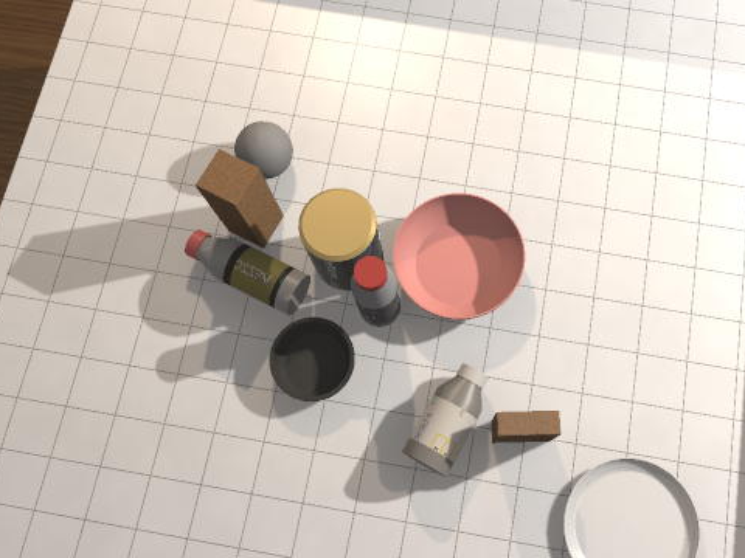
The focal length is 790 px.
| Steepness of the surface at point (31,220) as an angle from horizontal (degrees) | 0 degrees |
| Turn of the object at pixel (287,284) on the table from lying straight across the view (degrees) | 28 degrees |
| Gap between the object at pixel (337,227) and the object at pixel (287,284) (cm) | 0.9 cm |
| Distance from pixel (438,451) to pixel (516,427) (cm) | 7.9 cm |
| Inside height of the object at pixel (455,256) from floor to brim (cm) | 3.4 cm |
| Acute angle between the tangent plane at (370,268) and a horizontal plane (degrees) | 0 degrees |
